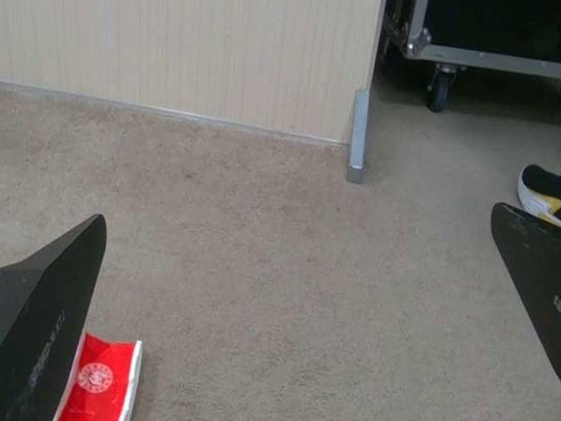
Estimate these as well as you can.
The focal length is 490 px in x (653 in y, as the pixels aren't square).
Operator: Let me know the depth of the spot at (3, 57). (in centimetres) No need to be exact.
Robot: 110
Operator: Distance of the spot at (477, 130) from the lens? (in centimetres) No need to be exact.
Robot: 135
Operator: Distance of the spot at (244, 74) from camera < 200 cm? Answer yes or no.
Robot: Yes.
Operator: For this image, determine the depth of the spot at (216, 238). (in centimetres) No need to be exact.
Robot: 86
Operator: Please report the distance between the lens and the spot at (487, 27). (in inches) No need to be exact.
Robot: 50
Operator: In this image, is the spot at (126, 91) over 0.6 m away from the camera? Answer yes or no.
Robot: Yes.
